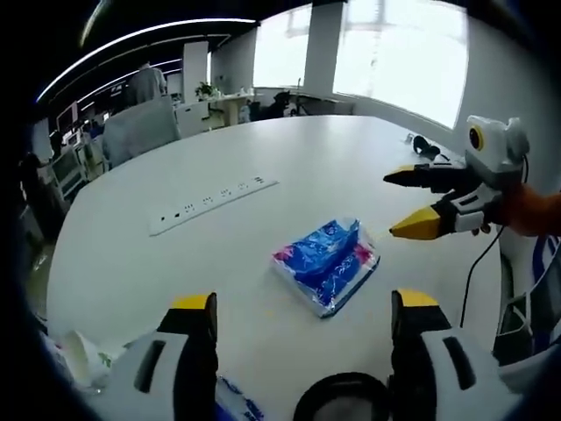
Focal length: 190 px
| the white table at [263, 148]/the blue tissue pack at [327, 264] farther from lens | the white table |
| the recessed socket strip at [211, 203] depth estimate | 34.2 centimeters |
| 3D dist the blue tissue pack at [327, 264] to the white table at [263, 148] | 46.9 centimeters |
| the spot at pixel [173, 239] distance from lens | 26.4 centimeters |
| the spot at pixel [384, 151] z distance from camera | 67.3 centimeters |
| 3D dist the spot at pixel [394, 103] to the spot at pixel [396, 123] | 27.2 centimeters |
| the spot at pixel [226, 122] depth | 353.1 centimeters |
| farther from lens, the spot at pixel [394, 103] or the spot at pixel [300, 265] | the spot at pixel [394, 103] |
